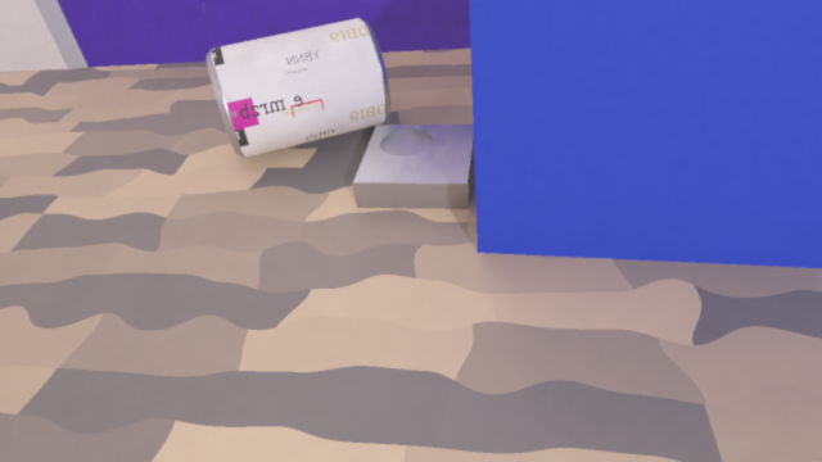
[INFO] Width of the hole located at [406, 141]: 1.3in
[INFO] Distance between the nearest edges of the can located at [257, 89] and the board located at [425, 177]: 0.4in
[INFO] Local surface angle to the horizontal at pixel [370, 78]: 74°
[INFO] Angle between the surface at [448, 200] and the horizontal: 90°
